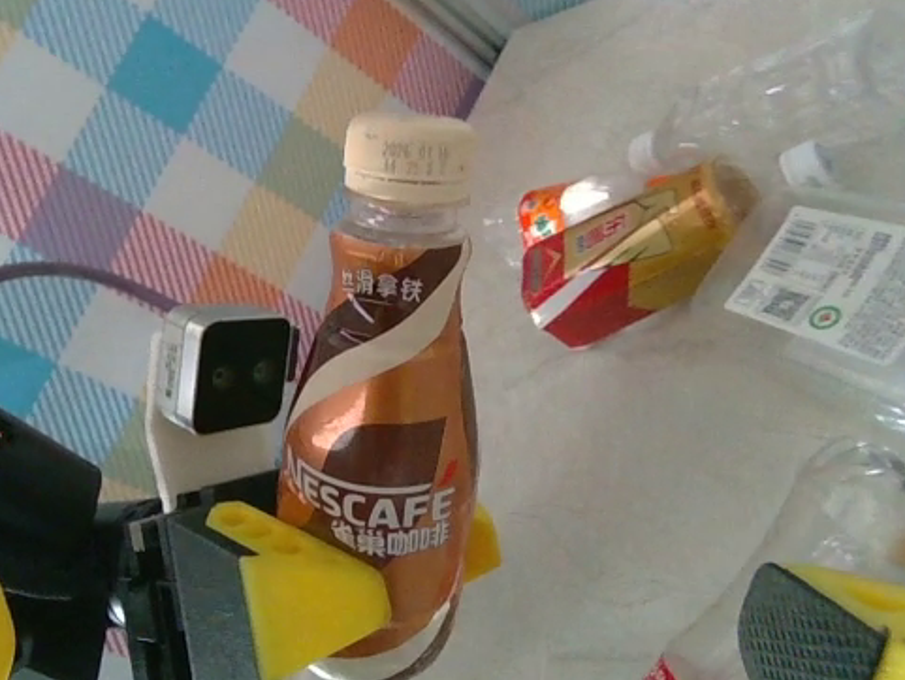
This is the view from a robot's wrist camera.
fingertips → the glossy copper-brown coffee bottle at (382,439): 9.9 cm
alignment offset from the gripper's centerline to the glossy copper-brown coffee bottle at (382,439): right: 0.3 cm, down: 3.8 cm
